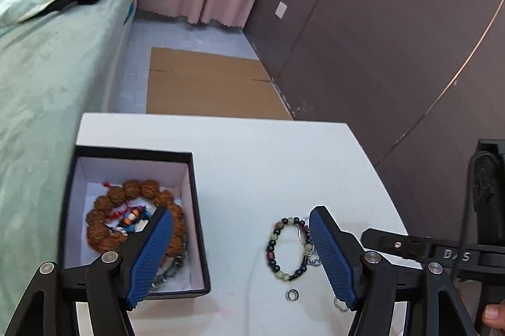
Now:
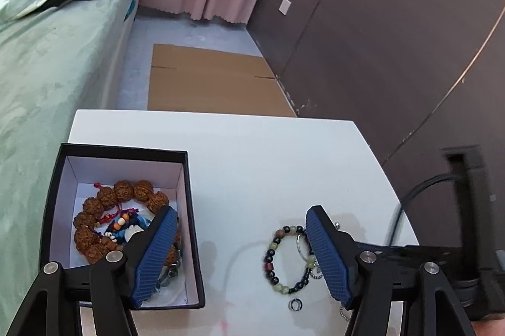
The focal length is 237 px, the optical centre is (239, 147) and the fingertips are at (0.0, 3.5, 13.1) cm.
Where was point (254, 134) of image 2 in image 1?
[253, 136]
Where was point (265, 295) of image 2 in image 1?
[267, 281]
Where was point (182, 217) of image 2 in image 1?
[187, 213]
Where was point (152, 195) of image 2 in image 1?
[159, 193]
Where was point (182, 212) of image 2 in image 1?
[187, 208]
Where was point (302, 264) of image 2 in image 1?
[300, 252]
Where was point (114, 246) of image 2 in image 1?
[126, 239]
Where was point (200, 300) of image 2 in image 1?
[206, 286]
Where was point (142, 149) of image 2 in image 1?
[149, 151]
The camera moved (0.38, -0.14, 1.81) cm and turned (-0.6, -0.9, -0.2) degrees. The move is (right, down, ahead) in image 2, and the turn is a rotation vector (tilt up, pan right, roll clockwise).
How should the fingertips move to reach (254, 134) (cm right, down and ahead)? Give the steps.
In image 1: (253, 136)
Lens distortion: small
Without the rotation = (253, 136) rotated by (0.6, 0.9, 0.2) degrees = (257, 134)
Parallax in x = 257 - 254 = 3 px, too small to triangulate
Estimated depth ~ 30.1 cm
Right of the camera = (x - centre x) * depth / focal length = (254 - 239) * 30.1 / 237 = 1.9 cm
Down from the camera = (y - centre y) * depth / focal length = (134 - 147) * 30.1 / 237 = -1.7 cm
Offset = (right, down, depth) - fingertips = (1.9, -1.7, 30.1) - (0.0, 3.5, 13.1) = (1.9, -5.2, 17.0) cm
Is that point where the fingertips would close? no
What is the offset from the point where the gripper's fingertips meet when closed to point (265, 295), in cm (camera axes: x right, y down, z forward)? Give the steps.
In image 1: (267, 281)
Lens distortion: too large to triangulate
Estimated depth ~ 17.9 cm
Right of the camera ~ 2.3 cm
Down from the camera ~ 13.0 cm
Offset = (right, down, depth) - fingertips = (2.3, 13.0, 17.9) - (0.0, 3.5, 13.1) = (2.3, 9.5, 4.8) cm
Is that point where the fingertips would close? no
